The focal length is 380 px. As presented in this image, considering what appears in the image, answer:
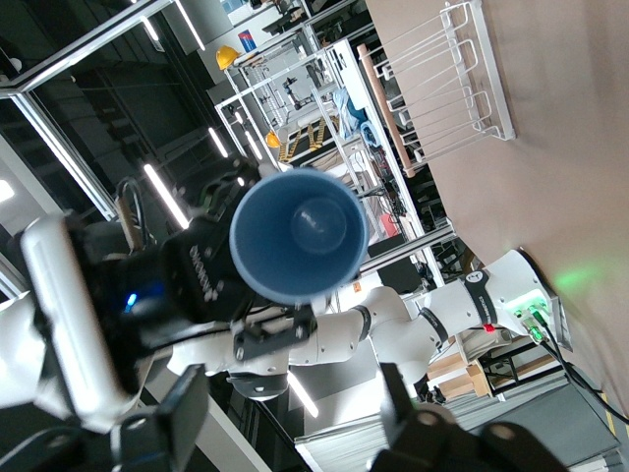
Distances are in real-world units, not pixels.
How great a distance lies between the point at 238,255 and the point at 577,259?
0.659 meters

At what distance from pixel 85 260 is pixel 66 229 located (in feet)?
0.062

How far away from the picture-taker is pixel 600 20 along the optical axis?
1.239ft

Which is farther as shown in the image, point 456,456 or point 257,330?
point 257,330

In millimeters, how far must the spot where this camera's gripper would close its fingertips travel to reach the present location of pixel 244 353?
114

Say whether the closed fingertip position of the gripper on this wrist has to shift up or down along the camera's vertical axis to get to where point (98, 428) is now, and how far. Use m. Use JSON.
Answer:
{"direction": "down", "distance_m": 0.036}

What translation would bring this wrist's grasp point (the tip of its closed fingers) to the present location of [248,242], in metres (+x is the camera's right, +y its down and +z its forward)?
(-0.026, -0.057, 0.039)

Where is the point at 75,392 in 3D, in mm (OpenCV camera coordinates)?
(-122, 78, 190)

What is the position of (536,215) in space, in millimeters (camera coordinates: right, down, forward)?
(422, -42, 728)

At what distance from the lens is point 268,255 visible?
0.212 metres

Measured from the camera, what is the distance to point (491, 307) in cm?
85.1

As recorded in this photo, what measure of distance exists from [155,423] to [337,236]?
138 millimetres

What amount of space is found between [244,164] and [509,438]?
21.6 centimetres

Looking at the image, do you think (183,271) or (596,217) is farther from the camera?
(596,217)

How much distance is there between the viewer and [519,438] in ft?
0.324

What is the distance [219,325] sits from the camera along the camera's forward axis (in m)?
0.230

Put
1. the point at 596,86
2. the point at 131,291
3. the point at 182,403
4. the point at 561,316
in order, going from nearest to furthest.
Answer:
the point at 182,403, the point at 131,291, the point at 596,86, the point at 561,316

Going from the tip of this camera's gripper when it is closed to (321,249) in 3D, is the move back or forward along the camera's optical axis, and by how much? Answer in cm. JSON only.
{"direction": "forward", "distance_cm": 6.2}

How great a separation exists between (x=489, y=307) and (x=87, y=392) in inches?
32.87

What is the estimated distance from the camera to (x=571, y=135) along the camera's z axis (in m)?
0.504

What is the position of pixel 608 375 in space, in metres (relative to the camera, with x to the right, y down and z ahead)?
(0.560, 0.264, 0.723)

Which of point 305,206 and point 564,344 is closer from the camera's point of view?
point 305,206

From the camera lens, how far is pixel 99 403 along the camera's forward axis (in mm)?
188

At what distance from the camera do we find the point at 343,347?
693mm

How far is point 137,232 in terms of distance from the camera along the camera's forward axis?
25.3cm

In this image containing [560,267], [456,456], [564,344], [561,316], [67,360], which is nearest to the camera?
[456,456]

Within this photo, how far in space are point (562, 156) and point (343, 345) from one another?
464 millimetres
